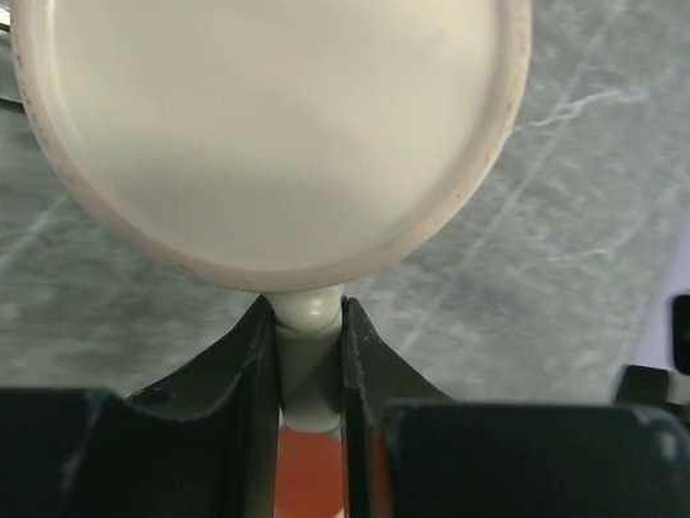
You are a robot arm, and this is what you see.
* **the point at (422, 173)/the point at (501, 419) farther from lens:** point at (422, 173)
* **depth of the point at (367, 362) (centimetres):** 9.4
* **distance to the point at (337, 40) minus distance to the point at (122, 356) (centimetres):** -21.7
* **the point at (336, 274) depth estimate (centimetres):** 9.5
